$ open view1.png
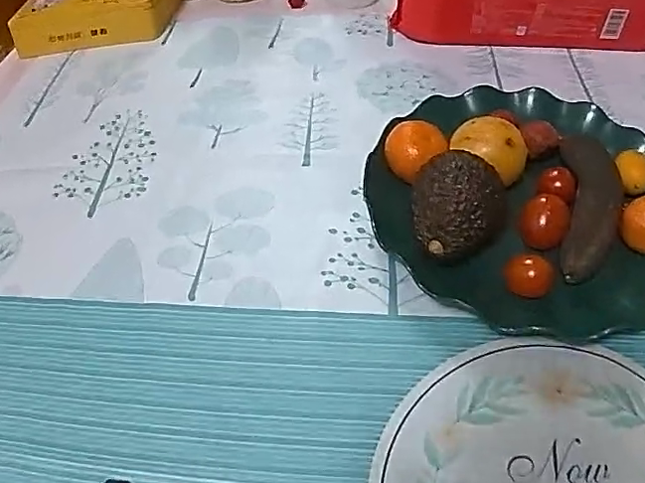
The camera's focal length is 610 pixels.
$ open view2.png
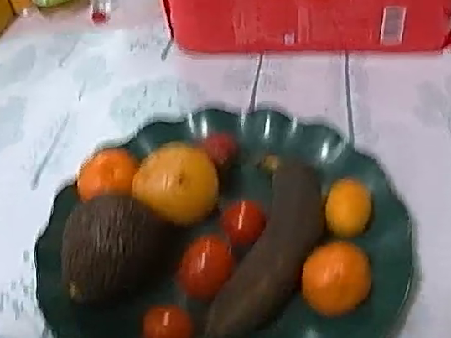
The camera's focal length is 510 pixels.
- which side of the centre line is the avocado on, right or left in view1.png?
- right
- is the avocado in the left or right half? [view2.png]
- left
